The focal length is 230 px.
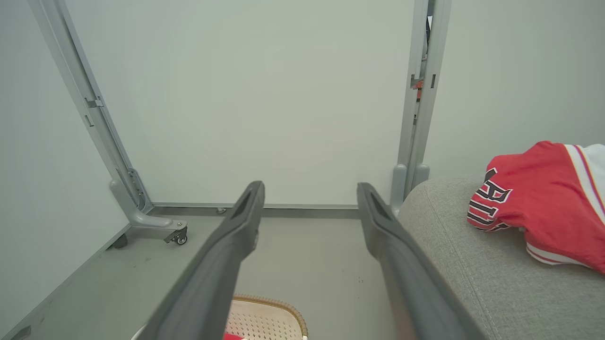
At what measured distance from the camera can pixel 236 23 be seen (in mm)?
594

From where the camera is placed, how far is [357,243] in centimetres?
74.6

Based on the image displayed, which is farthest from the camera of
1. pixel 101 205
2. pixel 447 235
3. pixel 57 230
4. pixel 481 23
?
pixel 101 205

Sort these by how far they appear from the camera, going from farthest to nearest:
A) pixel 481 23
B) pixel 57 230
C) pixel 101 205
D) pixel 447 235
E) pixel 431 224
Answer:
1. pixel 101 205
2. pixel 57 230
3. pixel 481 23
4. pixel 431 224
5. pixel 447 235

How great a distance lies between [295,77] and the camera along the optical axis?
640mm

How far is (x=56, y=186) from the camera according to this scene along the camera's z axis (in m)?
0.580

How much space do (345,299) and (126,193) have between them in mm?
770

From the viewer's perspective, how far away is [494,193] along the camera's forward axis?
293mm

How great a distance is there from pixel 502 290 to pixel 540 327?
4.4cm

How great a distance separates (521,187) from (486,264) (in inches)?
4.00

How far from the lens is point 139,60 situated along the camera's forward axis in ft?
2.186

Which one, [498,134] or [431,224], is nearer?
[431,224]

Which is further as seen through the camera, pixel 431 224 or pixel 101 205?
pixel 101 205

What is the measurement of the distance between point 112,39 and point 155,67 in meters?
0.144

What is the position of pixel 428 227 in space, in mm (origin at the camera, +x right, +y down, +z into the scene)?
(202, 92, 367)

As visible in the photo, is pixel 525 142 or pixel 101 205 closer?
pixel 525 142

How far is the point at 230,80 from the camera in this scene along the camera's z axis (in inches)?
26.15

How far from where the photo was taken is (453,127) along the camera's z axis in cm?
64.5

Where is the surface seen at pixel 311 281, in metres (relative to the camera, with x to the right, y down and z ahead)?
(0.026, 0.311, 0.643)

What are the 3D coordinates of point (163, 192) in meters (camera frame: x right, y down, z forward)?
(-0.539, 0.087, 0.894)

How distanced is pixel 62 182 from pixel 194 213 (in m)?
0.450

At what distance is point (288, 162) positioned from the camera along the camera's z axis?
76.6cm

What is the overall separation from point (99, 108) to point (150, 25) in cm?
33.2
